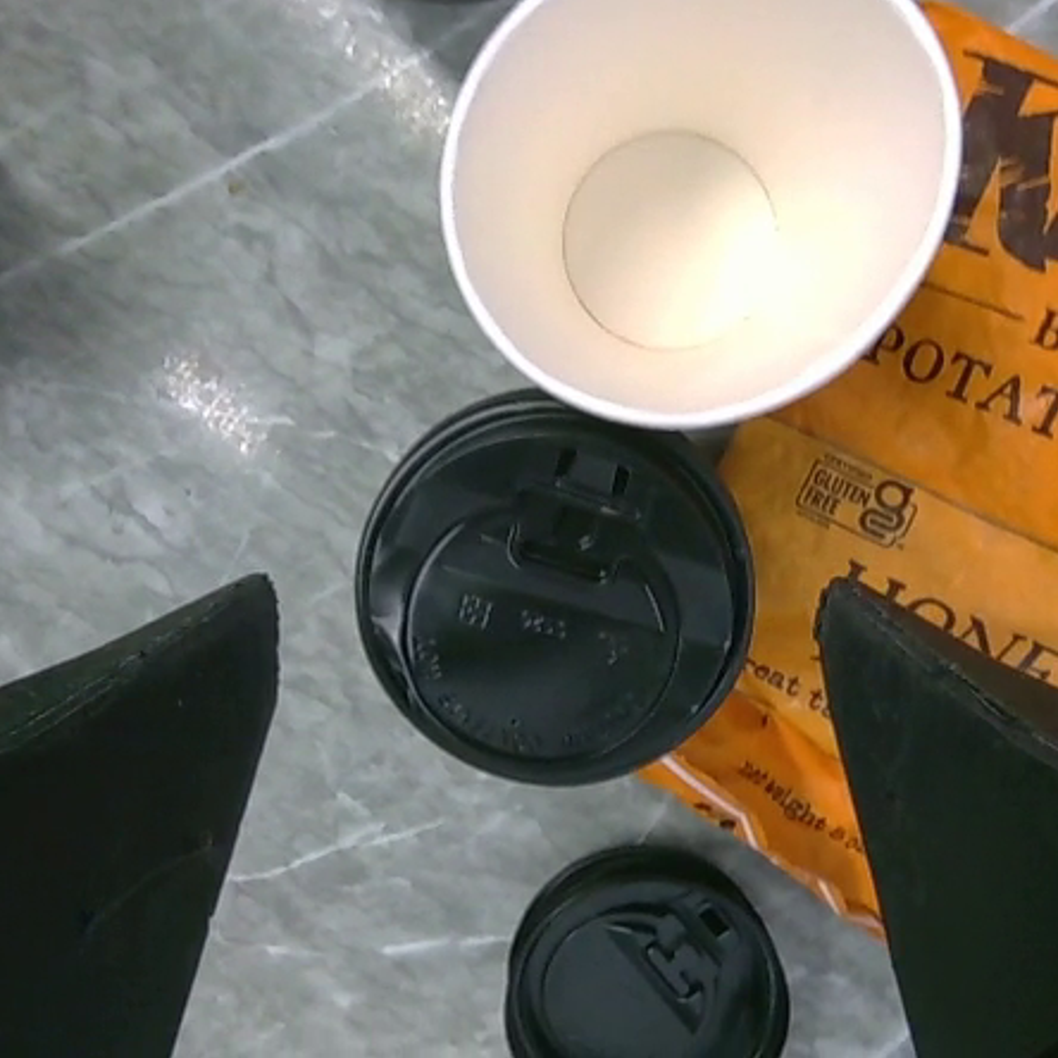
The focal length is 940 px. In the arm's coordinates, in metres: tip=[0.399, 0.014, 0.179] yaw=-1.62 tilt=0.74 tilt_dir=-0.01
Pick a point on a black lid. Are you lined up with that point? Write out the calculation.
Black lid: at (554, 573)
Spot straight below the gripper: (566, 539)
Gap right in the picture ≈ -0.003 m
Gap up in the picture ≈ -0.007 m
Picture right, in the arm's axes = (cos(yaw), sin(yaw)) = (cos(-1.62), sin(-1.62)) = (-0.049, -0.999)
Picture up, in the arm's axes = (-sin(yaw), cos(yaw)) = (0.999, -0.049)
Move = gap right × picture right + gap up × picture up = -0.003 × (-0.049, -0.999) + (-0.007) × (0.999, -0.049) = (-0.007, 0.003) m
Goal = tip + move = (0.399, 0.014) + (-0.007, 0.003) = (0.392, 0.017) m
Length of the move = √((-0.007)² + 0.003²) = 0.008 m
Lined up (within 0.02 m)? 0.008 < 0.02, so yes
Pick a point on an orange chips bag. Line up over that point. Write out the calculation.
Orange chips bag: at (1052, 458)
Spot straight below the gripper: (566, 539)
Gap right in the picture ≈ 0.134 m
Gap up in the picture ≈ 0.010 m
Picture right, in the arm's axes = (cos(yaw), sin(yaw)) = (cos(-1.62), sin(-1.62)) = (-0.049, -0.999)
Picture up, in the arm's axes = (-sin(yaw), cos(yaw)) = (0.999, -0.049)
Move = gap right × picture right + gap up × picture up = 0.134 × (-0.049, -0.999) + 0.010 × (0.999, -0.049) = (0.003, -0.134) m
Goal = tip + move = (0.399, 0.014) + (0.003, -0.134) = (0.402, -0.120) m
Length of the move = √(0.003² + (-0.134)²) = 0.134 m
Lined up before the move (within 0.02 m)? 0.134 ≥ 0.02, so no
